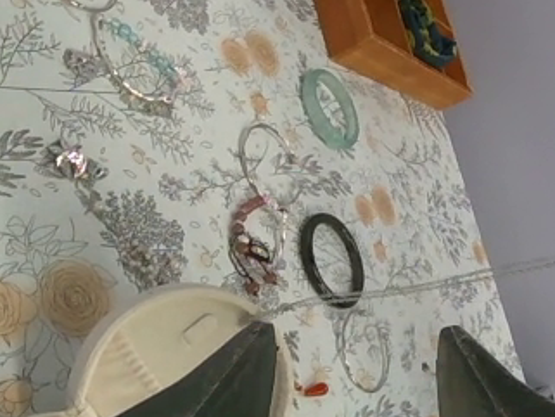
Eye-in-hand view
**Question:** Check whether the spot at (509, 201) lies at a greater depth than the spot at (40, 52). (Y/N)
**Answer:** Y

**Question:** Check whether the spot at (306, 210) lies at a greater depth than the spot at (137, 205). (Y/N)
**Answer:** Y

**Question:** Check whether the spot at (453, 160) lies at a greater depth than the spot at (25, 51). (Y/N)
**Answer:** Y

**Question:** Distance of the spot at (73, 61) from the lens?
**Answer:** That's 38.9 cm.

